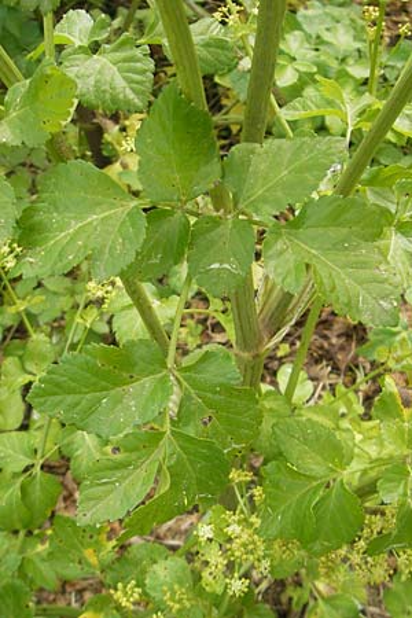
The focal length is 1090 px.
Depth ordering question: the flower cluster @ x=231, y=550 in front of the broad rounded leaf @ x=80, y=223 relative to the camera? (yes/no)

No

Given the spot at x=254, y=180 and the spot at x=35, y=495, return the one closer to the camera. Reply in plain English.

Of the spot at x=254, y=180 and the spot at x=35, y=495, the one in front from the camera's view is the spot at x=254, y=180.

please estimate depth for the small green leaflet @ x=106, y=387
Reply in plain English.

The distance between the camera and the small green leaflet @ x=106, y=387 comes out to 54.2 cm.

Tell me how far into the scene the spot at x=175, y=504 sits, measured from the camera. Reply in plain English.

From the viewpoint of this photo, the spot at x=175, y=504 is 54.9 cm away.

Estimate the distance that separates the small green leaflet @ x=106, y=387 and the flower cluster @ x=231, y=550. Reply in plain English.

Measured point to point, the small green leaflet @ x=106, y=387 and the flower cluster @ x=231, y=550 are 22.5 cm apart.

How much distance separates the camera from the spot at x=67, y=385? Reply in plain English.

Looking through the camera, the spot at x=67, y=385 is about 54.2 cm away.

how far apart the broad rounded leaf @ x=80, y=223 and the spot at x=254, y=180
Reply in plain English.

The Euclidean distance from the broad rounded leaf @ x=80, y=223 to the spot at x=254, y=180 measures 8.6 cm.

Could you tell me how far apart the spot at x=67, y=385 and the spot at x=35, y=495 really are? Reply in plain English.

Straight-line distance, the spot at x=67, y=385 to the spot at x=35, y=495: 25.3 cm.

